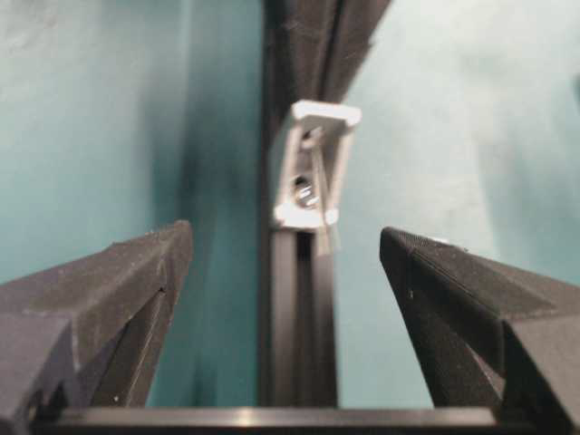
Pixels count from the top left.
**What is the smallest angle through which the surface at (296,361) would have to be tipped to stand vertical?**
55°

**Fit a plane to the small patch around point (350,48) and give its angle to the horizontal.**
40°

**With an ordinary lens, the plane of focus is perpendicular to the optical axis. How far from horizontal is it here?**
32°

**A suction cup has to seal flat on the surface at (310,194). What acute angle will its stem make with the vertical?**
14°

